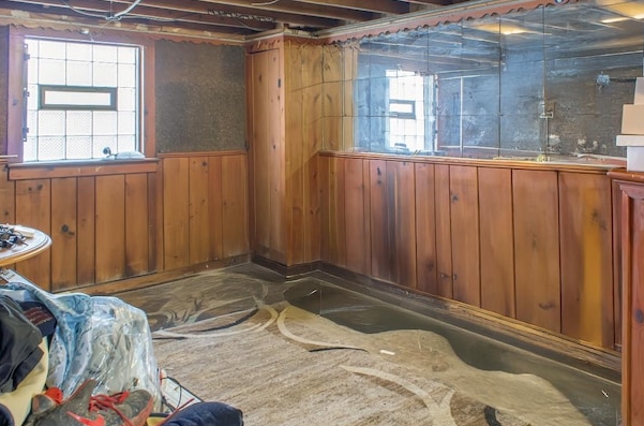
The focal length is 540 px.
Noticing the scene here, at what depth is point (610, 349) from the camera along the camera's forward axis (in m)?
2.81

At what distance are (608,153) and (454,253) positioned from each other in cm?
115

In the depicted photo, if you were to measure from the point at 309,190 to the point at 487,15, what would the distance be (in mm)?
2058

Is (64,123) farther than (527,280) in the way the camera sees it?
Yes

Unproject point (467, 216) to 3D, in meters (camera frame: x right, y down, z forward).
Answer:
(0.94, 0.02, 3.49)

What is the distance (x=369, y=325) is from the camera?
3552 mm

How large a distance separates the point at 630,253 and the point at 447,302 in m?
1.76

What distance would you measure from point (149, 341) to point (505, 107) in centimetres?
239

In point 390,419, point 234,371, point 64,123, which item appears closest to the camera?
point 390,419

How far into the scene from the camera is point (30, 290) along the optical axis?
1.74 metres

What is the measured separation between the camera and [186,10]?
3.83 meters

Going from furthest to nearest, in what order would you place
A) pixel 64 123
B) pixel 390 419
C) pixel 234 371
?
pixel 64 123
pixel 234 371
pixel 390 419

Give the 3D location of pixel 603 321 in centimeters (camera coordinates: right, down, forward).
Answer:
(148, 57, 284)

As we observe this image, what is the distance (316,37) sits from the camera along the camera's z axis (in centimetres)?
456

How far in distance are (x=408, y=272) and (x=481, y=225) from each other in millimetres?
756

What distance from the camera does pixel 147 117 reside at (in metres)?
4.42

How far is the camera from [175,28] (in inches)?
174

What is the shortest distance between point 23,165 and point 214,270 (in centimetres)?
178

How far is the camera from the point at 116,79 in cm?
433

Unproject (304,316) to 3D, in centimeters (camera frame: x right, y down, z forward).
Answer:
(-12, 70, 371)

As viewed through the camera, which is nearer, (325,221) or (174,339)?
(174,339)

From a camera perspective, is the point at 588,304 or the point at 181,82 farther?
the point at 181,82

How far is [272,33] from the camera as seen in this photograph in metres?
4.52
